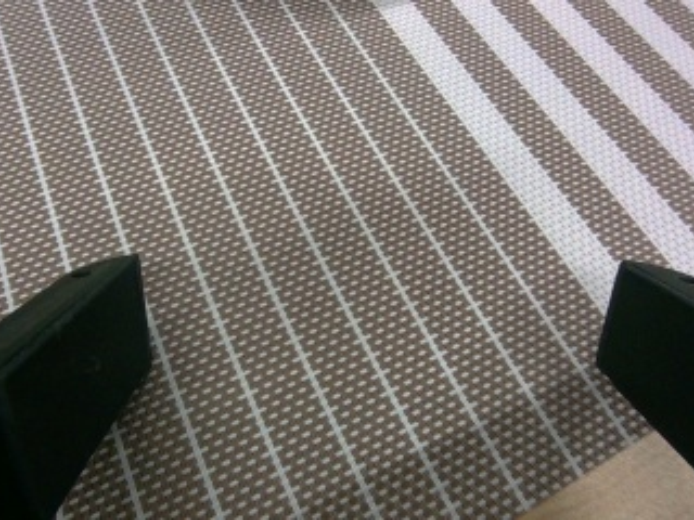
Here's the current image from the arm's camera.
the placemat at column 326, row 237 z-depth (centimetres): 10.8
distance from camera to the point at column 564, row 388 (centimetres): 9.8
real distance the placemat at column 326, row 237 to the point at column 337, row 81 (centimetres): 4.8
